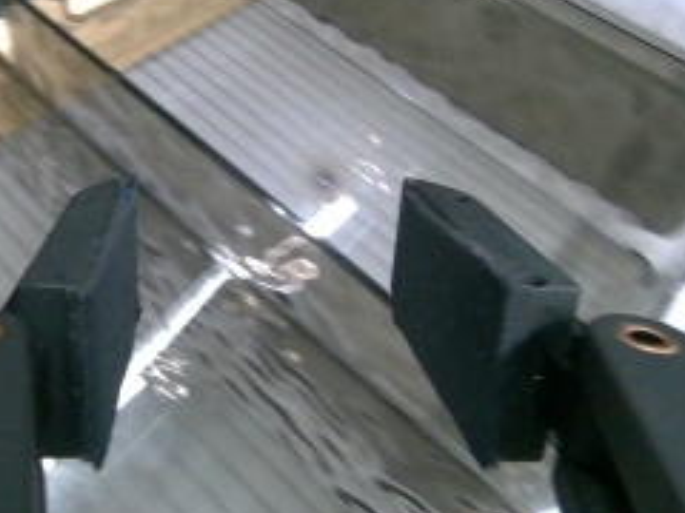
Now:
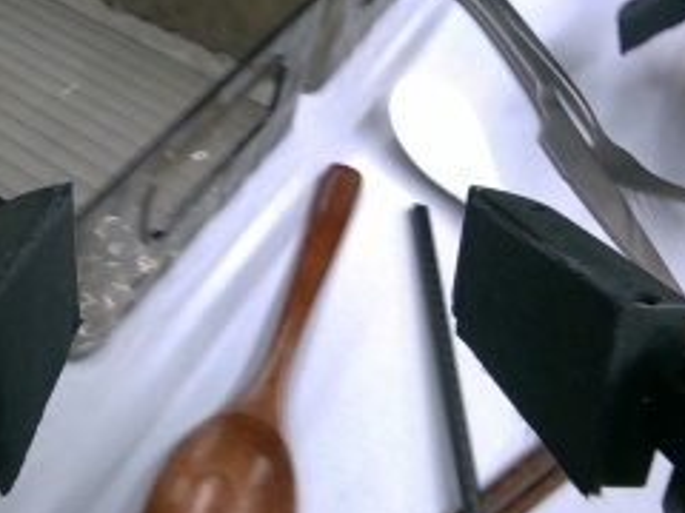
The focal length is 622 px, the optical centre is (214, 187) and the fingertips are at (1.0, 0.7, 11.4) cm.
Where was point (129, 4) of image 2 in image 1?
[463, 98]
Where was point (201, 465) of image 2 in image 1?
out of view
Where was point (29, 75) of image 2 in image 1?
[369, 170]
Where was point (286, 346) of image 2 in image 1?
out of view
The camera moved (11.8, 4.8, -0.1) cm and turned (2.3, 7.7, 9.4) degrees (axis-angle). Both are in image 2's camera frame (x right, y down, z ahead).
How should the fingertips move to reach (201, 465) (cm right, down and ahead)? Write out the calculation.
Same point in image 1: out of view, so can't triangulate
Depth by eye: about 17.5 cm
Right of the camera = (x - centre x) * depth / focal length = (201 - 214) * 17.5 / 622 = -0.4 cm
Down from the camera = (y - centre y) * depth / focal length = (465 - 187) * 17.5 / 622 = 7.8 cm
Offset = (right, down, depth) - fingertips = (-0.4, 7.8, 17.5) - (1.0, 0.7, 11.4) = (-1.4, 7.1, 6.1) cm
If I closed now, would that point be between the fingertips? no
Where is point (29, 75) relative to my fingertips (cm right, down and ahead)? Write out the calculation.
Same point in image 1: (369, 170)
Lens distortion: small
With the camera's turn undone = (369, 170) rotated by (-2.3, -7.7, -9.4) degrees = (280, 177)
Shift in x = 280 - 29 = 251 px
Pixels from centre = 280 - 214 = 66 px
Depth = (focal length * move right - pixels from centre * move ahead) / shift = (622 * 11.8 - 66 * (-0.1)) / 251 = (7339.6 - (-6.6)) / 251 = 7346.2 / 251 = 29.3 cm
Right of the camera = (x - centre x) * depth / focal length = (29 - 214) * 29.3 / 622 = -8.7 cm
Down from the camera = (y - centre y) * depth / focal length = (75 - 187) * 29.3 / 622 = -5.3 cm
Offset = (right, down, depth) - fingertips = (-8.7, -5.3, 29.3) - (1.0, 0.7, 11.4) = (-9.7, -6.0, 17.9) cm
If I closed now, would that point be between the fingertips? no
